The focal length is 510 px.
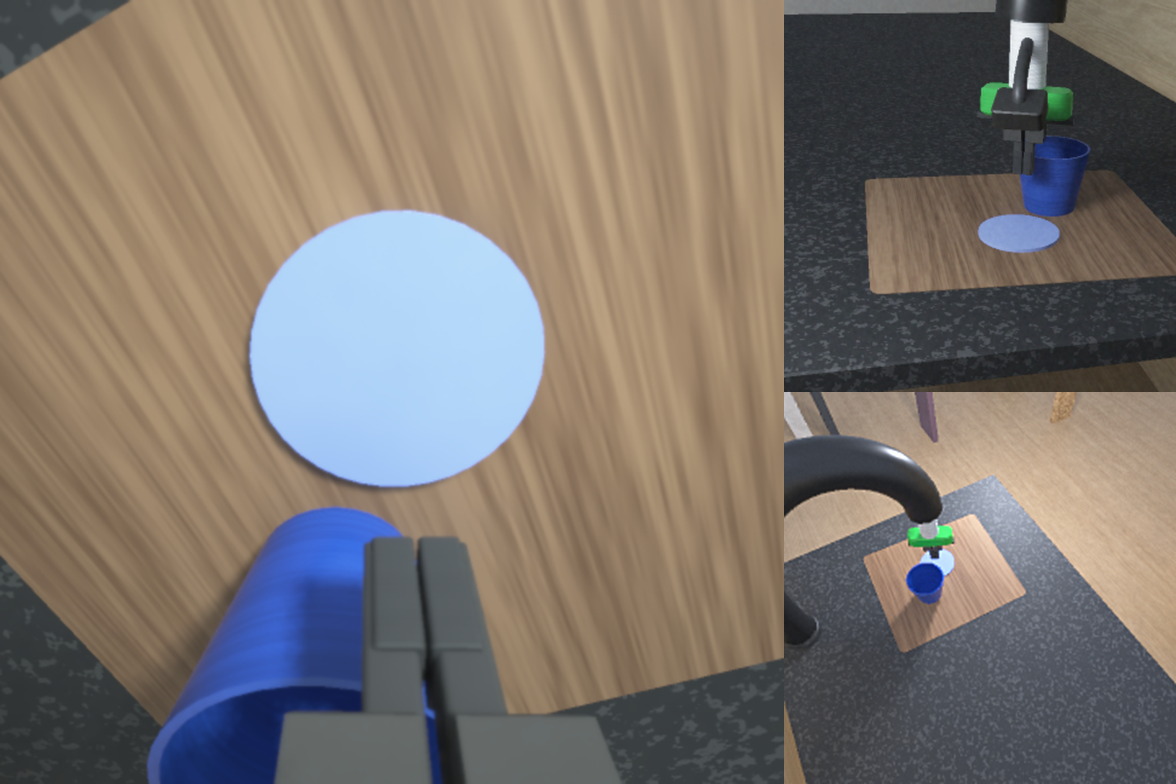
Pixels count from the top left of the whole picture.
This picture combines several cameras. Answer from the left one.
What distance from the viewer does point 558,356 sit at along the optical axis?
167mm

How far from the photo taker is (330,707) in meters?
0.19

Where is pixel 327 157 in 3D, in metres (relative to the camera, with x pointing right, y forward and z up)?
(-0.018, 0.139, 0.065)

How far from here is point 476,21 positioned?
12.8 centimetres

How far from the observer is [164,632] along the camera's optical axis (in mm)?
216

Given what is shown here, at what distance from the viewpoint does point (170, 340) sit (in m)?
0.16

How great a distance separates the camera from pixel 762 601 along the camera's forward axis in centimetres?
21.7

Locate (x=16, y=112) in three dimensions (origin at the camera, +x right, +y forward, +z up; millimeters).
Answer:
(-102, 130, 76)

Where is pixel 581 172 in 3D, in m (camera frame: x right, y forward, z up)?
(0.052, 0.144, 0.061)

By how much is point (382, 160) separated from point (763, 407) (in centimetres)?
14.9

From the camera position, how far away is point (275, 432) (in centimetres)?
17.5

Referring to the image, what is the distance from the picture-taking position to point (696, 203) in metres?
0.15

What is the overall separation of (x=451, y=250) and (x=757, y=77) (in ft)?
0.28

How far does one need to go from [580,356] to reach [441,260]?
0.06 m

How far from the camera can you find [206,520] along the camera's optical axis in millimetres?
190

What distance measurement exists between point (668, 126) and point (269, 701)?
0.22 m

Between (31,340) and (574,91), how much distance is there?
0.18 m
